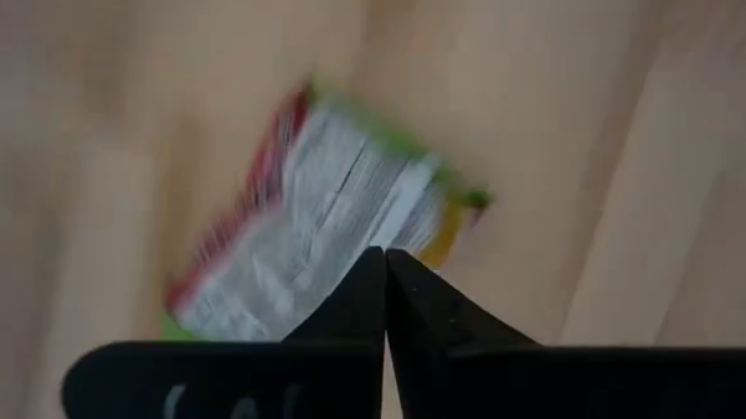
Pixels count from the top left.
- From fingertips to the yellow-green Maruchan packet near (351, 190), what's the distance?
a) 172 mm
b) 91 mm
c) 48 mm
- b) 91 mm
